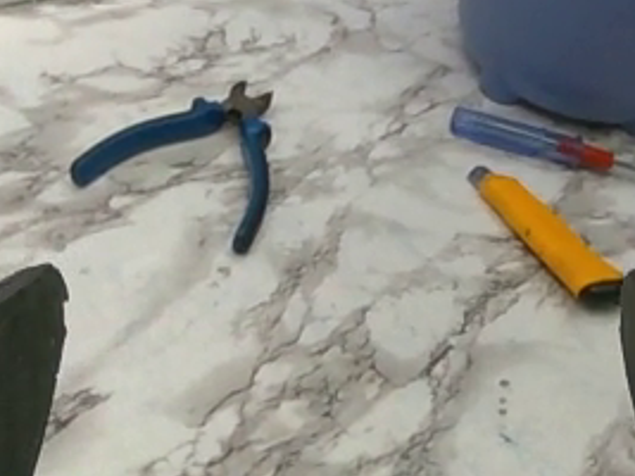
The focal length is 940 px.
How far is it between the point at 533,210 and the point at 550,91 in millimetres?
134

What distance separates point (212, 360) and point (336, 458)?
0.081 meters

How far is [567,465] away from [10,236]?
1.045ft

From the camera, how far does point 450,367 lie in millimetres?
510

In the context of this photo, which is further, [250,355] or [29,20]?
[29,20]

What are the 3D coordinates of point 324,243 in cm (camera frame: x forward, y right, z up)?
(56.0, 0.5, -0.3)

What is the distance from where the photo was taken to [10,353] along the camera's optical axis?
0.132m

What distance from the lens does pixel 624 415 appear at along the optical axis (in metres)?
0.508

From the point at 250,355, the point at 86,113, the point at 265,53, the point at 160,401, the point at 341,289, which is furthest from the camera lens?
the point at 265,53

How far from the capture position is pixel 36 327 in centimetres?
14.1

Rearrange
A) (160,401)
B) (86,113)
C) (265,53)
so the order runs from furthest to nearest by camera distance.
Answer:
(265,53) → (86,113) → (160,401)

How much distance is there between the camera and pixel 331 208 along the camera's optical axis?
23.05 inches

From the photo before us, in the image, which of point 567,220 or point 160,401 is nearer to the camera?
point 160,401

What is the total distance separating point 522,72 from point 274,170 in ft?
0.702

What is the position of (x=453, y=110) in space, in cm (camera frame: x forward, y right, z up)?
(69.3, 10.2, 9.6)

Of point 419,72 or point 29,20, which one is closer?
point 29,20

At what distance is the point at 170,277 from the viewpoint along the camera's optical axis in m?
0.518

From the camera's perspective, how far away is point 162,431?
0.447 meters

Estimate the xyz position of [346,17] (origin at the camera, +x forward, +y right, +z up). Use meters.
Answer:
(0.761, 0.024, 0.182)

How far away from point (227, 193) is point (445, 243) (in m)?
0.139

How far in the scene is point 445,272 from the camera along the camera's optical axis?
563mm

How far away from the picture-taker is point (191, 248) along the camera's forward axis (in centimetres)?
53.6

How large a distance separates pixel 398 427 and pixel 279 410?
0.060m
